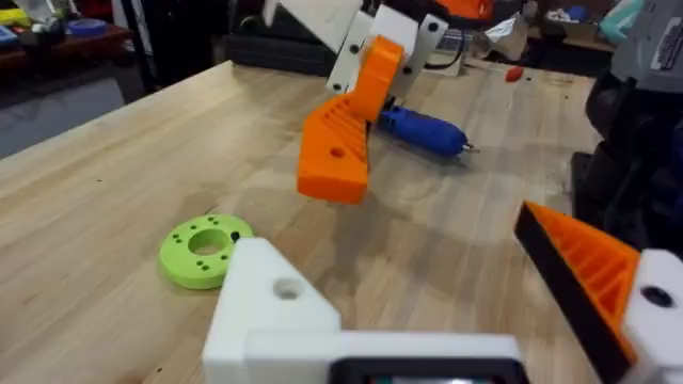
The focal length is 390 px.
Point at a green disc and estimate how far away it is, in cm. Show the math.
Location: (195, 252)
Opposite edges: (178, 283), (222, 215)
Size in the image = sqrt((222 - 178)^2 + (283 - 215)^2) = 81 px
Actual size: about 8.2 cm
Depth = focal length * actual size / size in the image = 390 * 8.2 / 81 = 39.5 cm
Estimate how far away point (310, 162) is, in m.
0.222
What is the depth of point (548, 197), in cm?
48.4
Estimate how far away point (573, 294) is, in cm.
12.5
